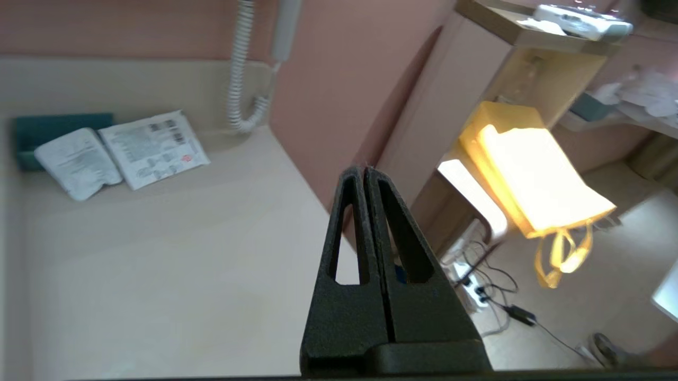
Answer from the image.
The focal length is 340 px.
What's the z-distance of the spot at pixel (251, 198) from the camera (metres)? Roughly 0.516 metres.
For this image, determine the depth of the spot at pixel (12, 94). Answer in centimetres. Roughly 41.4 centimetres.
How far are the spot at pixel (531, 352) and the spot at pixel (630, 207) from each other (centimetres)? Roughly 182.3 centimetres.
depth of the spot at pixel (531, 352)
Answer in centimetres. Roughly 145.0 centimetres.
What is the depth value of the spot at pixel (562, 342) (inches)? Roughly 60.5 inches.
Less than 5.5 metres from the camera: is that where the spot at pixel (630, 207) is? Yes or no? Yes.
